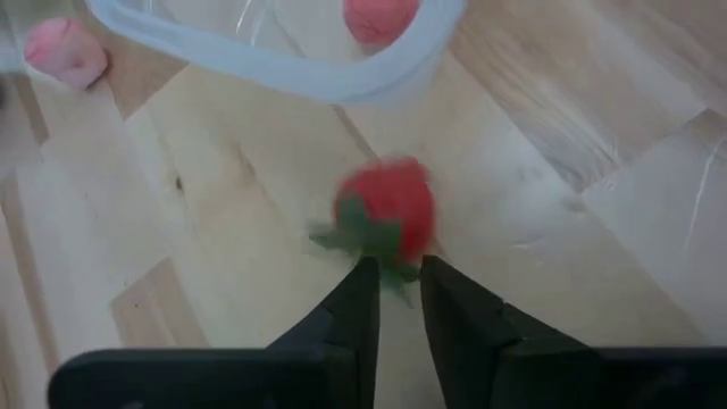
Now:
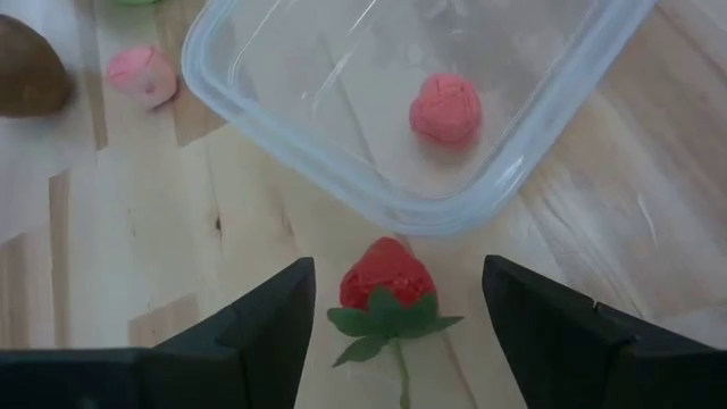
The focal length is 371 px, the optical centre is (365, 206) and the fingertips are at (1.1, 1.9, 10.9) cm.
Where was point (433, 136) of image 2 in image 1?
[370, 29]
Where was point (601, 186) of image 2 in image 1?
[548, 46]
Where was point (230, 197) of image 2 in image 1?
[184, 154]
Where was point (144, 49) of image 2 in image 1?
[59, 21]
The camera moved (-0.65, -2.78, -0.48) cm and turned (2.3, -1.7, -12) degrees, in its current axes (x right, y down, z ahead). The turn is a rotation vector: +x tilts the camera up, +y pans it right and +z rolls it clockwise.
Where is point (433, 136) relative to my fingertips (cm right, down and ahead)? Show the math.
In image 1: (370, 29)
Lens distortion: small
Corrected for the turn = (370, 29) rotated by (-2.3, 1.7, 12) degrees = (415, 52)
Shift in y = 52 - 136 = -84 px
Pixels from centre = 52 - 206 = -154 px
Depth = (focal length * move down - pixels from centre * move ahead) / shift = (371 * (-2.78) - (-154) * (-0.48)) / (-84) = (-1031.38 - 73.92) / (-84) = -1105.3 / (-84) = 13.2 cm
Right of the camera = (x - centre x) * depth / focal length = (433 - 365) * 13.2 / 371 = 2.4 cm
Down from the camera = (y - centre y) * depth / focal length = (136 - 206) * 13.2 / 371 = -2.5 cm
Offset = (right, down, depth) - fingertips = (2.4, -2.5, 13.2) - (1.1, 1.9, 10.9) = (1.3, -4.4, 2.3) cm
Between the fingers? no
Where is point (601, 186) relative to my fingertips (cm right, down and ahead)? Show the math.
In image 1: (548, 46)
Lens distortion: small
Corrected for the turn = (548, 46) rotated by (-2.3, 1.7, 12) degrees = (587, 103)
Shift in y = 103 - 186 = -83 px
Pixels from centre = 103 - 206 = -103 px
Depth = (focal length * move down - pixels from centre * move ahead) / shift = (371 * (-2.78) - (-103) * (-0.48)) / (-83) = (-1031.38 - 49.44) / (-83) = -1080.82 / (-83) = 13.0 cm
Right of the camera = (x - centre x) * depth / focal length = (601 - 365) * 13.0 / 371 = 8.3 cm
Down from the camera = (y - centre y) * depth / focal length = (186 - 206) * 13.0 / 371 = -0.7 cm
Offset = (right, down, depth) - fingertips = (8.3, -0.7, 13.0) - (1.1, 1.9, 10.9) = (7.2, -2.6, 2.1) cm
Between the fingers? no
